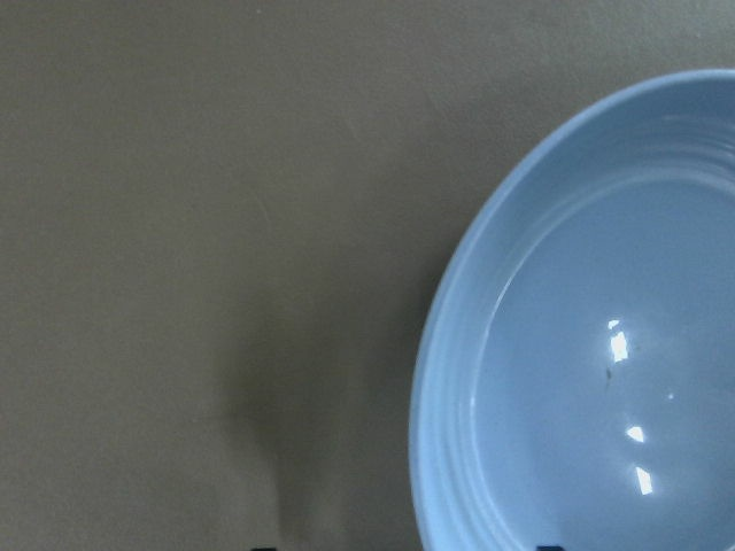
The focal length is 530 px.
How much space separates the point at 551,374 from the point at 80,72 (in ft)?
0.513

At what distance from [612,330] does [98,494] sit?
0.516 feet

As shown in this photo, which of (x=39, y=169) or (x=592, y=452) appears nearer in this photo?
(x=39, y=169)

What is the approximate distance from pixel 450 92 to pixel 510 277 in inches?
2.34

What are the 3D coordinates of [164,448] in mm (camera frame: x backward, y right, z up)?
(-151, -57, -48)

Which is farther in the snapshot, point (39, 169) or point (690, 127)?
point (690, 127)

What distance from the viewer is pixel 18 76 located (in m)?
0.136

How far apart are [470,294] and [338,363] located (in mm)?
45

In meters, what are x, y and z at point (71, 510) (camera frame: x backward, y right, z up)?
(-0.146, -0.081, -0.064)

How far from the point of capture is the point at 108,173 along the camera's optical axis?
0.142 meters

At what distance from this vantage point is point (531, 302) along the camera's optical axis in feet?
0.529

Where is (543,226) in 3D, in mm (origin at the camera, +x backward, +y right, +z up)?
(-161, 53, 16)

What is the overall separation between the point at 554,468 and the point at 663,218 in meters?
0.084

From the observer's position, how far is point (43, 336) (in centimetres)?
14.1

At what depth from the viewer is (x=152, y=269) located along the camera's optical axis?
0.147 metres

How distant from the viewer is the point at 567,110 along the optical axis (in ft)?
0.569

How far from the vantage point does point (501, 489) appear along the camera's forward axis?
0.159 m

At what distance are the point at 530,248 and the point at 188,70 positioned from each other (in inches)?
4.31

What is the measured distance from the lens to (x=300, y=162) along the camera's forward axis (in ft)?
0.506

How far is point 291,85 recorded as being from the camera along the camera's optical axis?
15.2 centimetres
